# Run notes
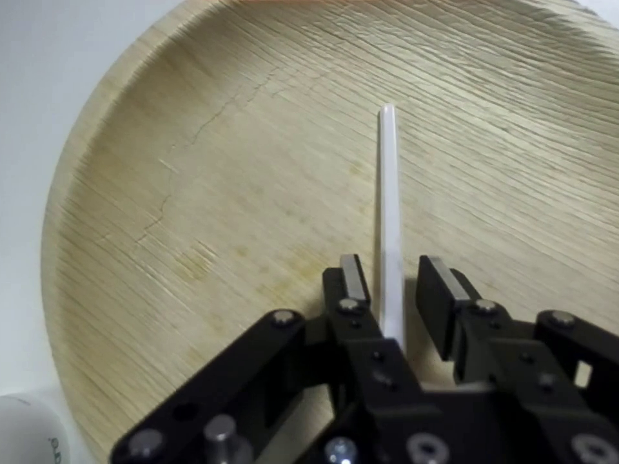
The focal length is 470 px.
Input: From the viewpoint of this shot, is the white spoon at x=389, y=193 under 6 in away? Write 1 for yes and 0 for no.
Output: 0
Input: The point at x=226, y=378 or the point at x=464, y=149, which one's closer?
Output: The point at x=226, y=378 is nearer.
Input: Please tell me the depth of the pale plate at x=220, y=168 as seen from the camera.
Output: The pale plate at x=220, y=168 sits about 7.8 in away.
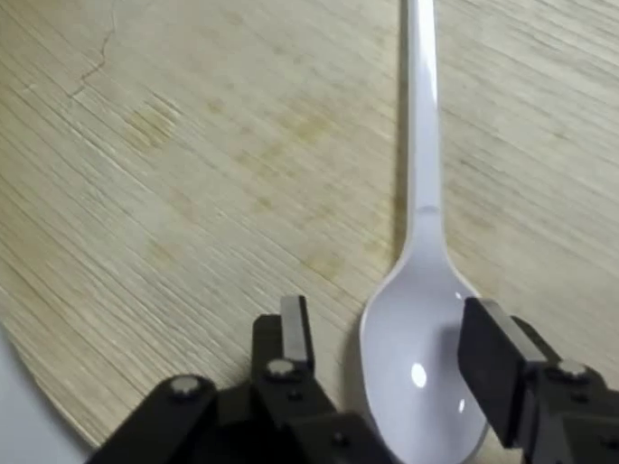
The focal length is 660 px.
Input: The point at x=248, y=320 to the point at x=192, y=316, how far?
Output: Estimated: 0.7 in.
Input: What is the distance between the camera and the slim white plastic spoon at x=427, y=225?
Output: The camera is 7.5 in from the slim white plastic spoon at x=427, y=225.
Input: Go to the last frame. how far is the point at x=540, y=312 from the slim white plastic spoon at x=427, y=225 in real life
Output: It comes to 1.6 in.
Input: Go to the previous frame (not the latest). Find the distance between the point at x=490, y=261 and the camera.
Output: Depth: 7.3 in.
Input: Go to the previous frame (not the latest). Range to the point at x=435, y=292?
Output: Depth: 5.9 in.
